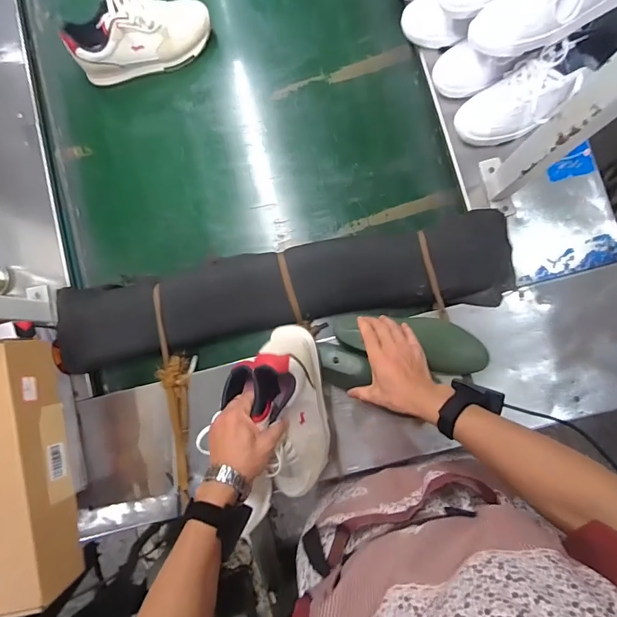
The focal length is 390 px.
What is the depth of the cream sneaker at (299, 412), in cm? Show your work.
Edge pixels: (287, 325), (302, 496)
Actual size parallel to the image plane ≈ 25.4 cm
Size in pixels = √((302 − 287)² + (496 − 325)²) = 172 px
Distance = focal length × actual size ÷ size in pixels = 390 × 25.4 ÷ 172 = 57.6 cm
